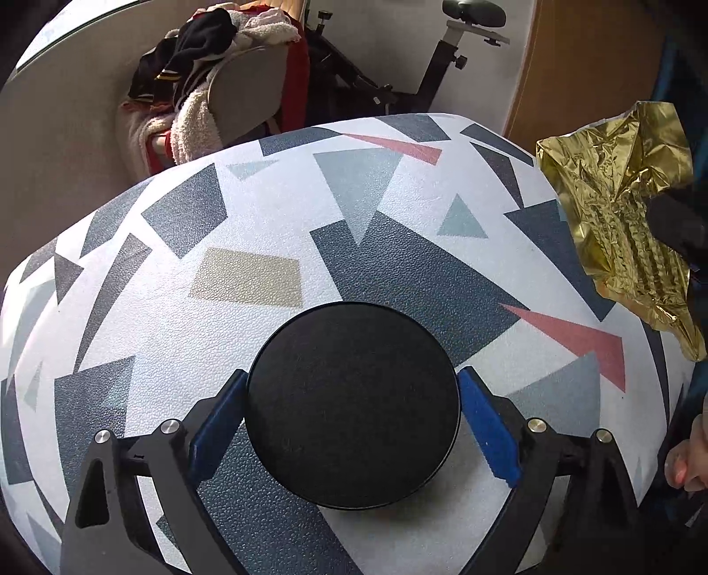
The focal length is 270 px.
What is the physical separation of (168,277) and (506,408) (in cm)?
23.1

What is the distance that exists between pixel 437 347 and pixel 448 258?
0.102 meters

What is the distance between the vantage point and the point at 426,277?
0.601 ft

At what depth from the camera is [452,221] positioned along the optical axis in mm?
218

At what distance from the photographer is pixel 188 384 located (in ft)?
0.448

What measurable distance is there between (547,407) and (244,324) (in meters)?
0.200

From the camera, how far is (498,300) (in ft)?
0.567

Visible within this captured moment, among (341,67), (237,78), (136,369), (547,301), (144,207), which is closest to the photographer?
(136,369)

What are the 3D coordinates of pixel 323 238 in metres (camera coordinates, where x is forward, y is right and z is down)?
(0.203, -0.021, -0.042)

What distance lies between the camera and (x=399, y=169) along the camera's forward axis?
0.265m

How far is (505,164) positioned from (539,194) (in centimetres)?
6.8

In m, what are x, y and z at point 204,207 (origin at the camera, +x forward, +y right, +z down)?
(0.230, -0.144, -0.085)

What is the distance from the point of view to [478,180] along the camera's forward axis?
26.1 centimetres

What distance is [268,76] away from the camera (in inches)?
20.96

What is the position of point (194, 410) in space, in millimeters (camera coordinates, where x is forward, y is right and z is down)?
(78, -56, 41)

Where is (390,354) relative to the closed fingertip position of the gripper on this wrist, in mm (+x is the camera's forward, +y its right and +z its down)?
(-20, 16, -10)

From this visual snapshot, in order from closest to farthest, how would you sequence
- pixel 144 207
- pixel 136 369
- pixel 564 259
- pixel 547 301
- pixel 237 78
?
pixel 136 369, pixel 547 301, pixel 564 259, pixel 144 207, pixel 237 78

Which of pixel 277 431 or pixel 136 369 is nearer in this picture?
pixel 277 431

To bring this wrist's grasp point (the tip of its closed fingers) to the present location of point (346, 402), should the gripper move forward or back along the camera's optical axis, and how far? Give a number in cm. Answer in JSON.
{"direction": "back", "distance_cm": 2.9}

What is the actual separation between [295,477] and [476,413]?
7.5cm

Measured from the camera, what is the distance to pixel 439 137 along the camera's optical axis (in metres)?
0.325

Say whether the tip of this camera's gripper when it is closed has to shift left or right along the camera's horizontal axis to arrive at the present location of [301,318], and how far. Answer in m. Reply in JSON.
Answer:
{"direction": "left", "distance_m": 0.022}

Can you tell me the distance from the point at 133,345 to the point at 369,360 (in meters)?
0.168

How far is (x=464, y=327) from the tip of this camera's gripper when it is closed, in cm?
8.0

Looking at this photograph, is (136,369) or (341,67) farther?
(341,67)

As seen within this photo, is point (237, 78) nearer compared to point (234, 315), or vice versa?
point (234, 315)

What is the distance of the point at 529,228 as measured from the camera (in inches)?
8.66
